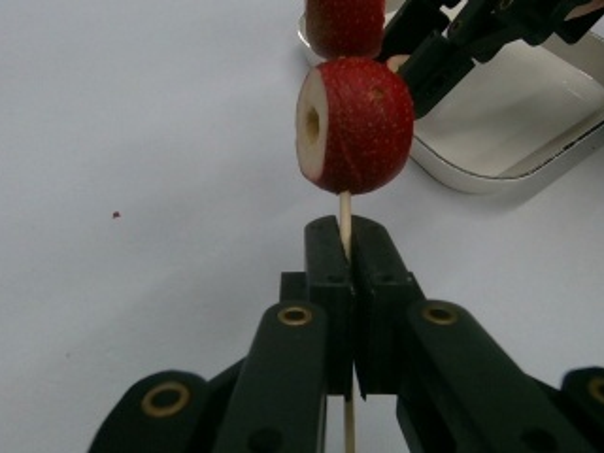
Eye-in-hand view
Input: Of the spot at pixel (570, 206) and the spot at pixel (21, 293), which sits deeper in the scene?
Output: The spot at pixel (570, 206), it's more distant.
Input: distance from camera to the spot at pixel (57, 148)?
Output: It's 186 mm away.
Input: Would you say the spot at pixel (119, 51) is behind the spot at pixel (36, 210), depth-wise, from the camera's view?
Output: Yes
Input: Distance from the spot at pixel (57, 148) to the spot at pixel (95, 23)?
Output: It's about 101 mm.
Input: Tell which is farther away: the spot at pixel (95, 23) or the spot at pixel (17, 100).
Output: The farther one is the spot at pixel (95, 23).
Input: In the actual world, the spot at pixel (17, 100) is how far from the spot at pixel (570, 206)?
Output: Estimated: 270 mm.
Input: Roughly how far is the spot at pixel (119, 51) from the spot at pixel (21, 293) in the actual scene?
Output: Just about 146 mm.
